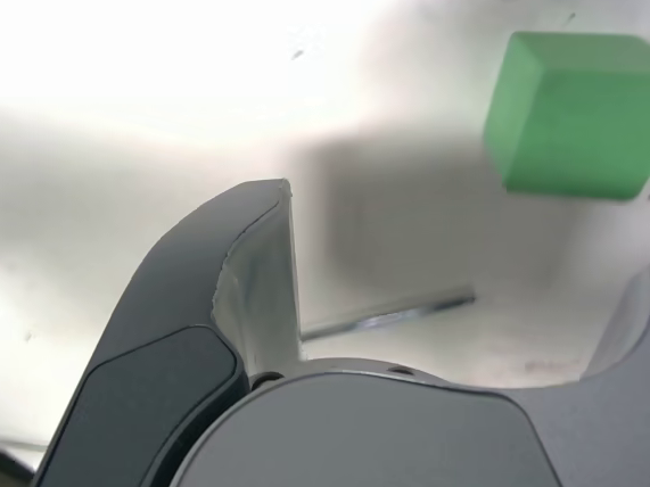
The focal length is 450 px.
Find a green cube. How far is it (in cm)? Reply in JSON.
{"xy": [569, 116], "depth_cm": 12.4}
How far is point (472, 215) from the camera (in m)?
0.195
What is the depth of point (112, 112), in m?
0.196
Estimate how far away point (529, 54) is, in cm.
13.1
